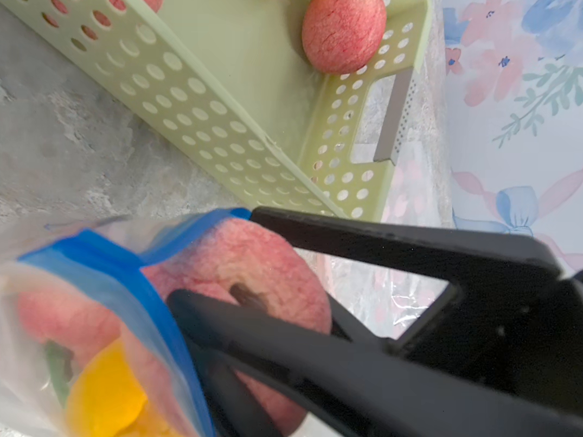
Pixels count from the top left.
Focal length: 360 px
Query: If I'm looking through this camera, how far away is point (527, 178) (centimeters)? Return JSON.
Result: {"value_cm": 61.5}
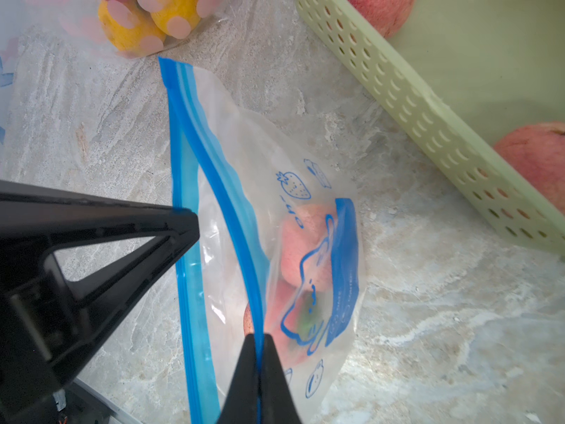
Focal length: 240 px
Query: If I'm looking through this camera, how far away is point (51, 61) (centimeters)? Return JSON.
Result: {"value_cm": 34.1}
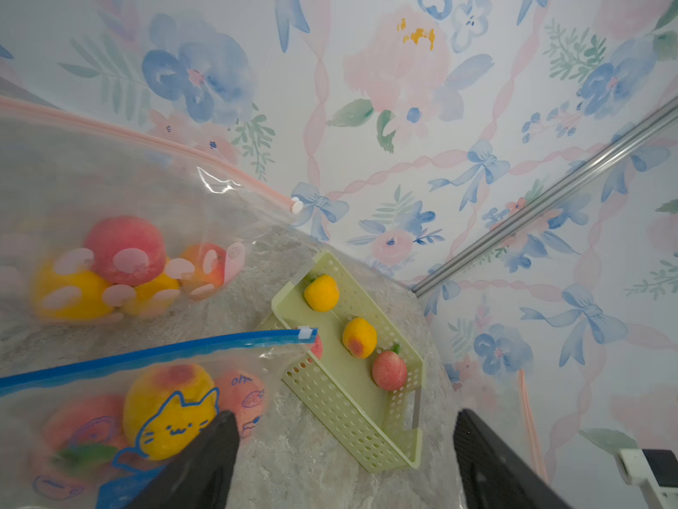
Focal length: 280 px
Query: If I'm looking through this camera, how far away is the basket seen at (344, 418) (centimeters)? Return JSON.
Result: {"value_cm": 38.5}
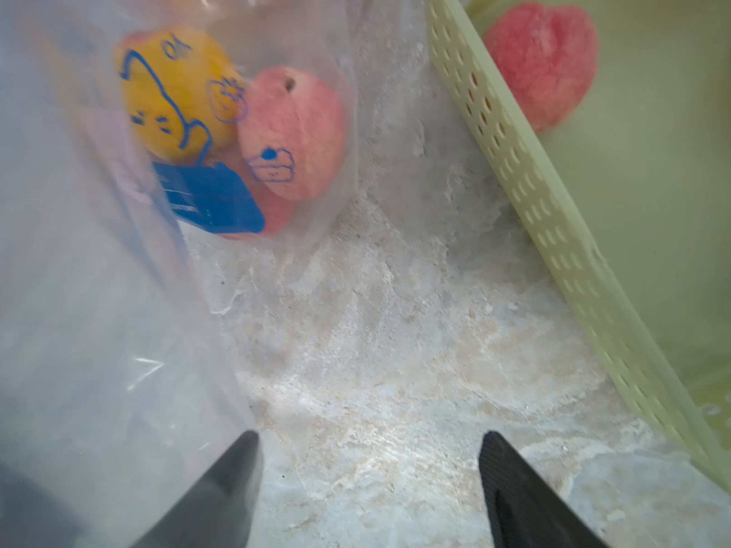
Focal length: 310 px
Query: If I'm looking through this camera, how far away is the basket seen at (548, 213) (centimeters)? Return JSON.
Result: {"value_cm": 15.6}
